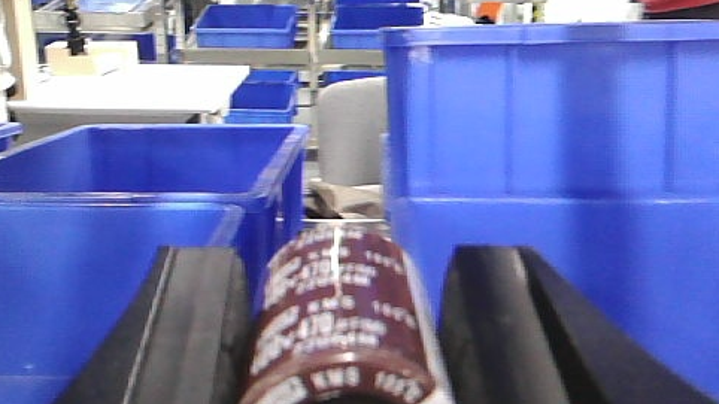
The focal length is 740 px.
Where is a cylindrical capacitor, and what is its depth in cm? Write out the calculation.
Location: (348, 400)
Edge pixels: (252, 353), (439, 353)
Size in the image = 439 − 252 = 187 px
Real size ≈ 2.4 cm
Distance = focal length × real size ÷ size in the image = 740 × 2.4 ÷ 187 = 9.5 cm
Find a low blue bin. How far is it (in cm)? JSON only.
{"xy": [709, 279], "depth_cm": 60.3}
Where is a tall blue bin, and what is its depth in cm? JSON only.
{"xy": [248, 167], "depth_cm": 107.0}
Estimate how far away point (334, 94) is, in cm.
160.1
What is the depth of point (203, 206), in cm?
62.6
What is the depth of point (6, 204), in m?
0.63
